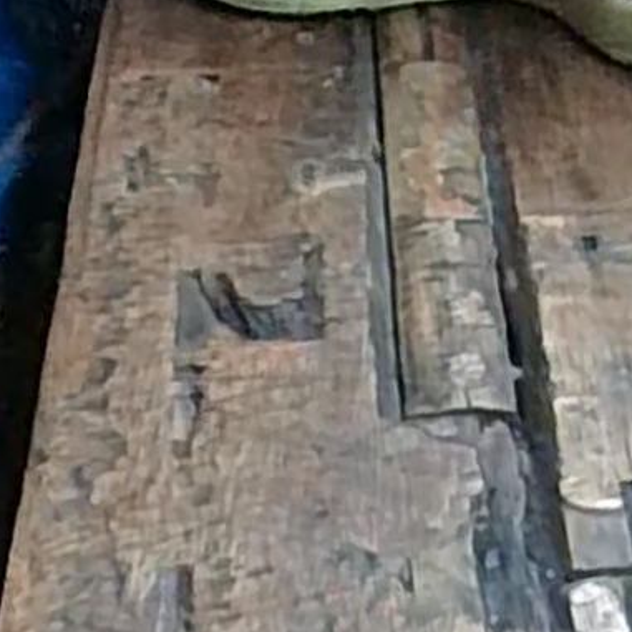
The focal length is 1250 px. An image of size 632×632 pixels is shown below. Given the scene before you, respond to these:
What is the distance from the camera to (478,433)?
0.342 metres

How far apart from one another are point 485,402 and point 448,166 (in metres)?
0.090

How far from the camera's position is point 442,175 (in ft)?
1.308

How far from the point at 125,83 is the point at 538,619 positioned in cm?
23.5

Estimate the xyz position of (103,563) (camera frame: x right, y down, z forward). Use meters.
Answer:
(-0.053, 0.061, 0.325)

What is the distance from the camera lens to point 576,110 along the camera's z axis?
16.50 inches

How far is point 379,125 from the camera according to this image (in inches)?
16.44

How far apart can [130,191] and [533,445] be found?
15.4 centimetres

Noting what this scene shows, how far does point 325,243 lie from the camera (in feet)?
1.258

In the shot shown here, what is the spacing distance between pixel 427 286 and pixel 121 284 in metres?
0.092

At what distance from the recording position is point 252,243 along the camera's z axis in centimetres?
38.9

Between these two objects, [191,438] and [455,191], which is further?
[455,191]

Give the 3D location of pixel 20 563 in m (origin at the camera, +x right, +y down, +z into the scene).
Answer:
(-0.073, 0.061, 0.325)

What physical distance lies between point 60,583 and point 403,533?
8.6 cm

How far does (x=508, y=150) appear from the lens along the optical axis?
40.6cm

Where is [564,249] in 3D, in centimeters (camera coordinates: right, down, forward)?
(7.6, -2.0, 37.8)

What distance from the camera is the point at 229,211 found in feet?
1.305

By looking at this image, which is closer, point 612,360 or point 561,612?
point 561,612

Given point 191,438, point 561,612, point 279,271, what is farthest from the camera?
point 279,271

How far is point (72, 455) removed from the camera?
1.130 feet

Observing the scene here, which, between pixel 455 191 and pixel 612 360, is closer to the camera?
pixel 612 360

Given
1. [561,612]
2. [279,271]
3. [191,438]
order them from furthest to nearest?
[279,271]
[191,438]
[561,612]

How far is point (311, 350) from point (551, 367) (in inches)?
2.70
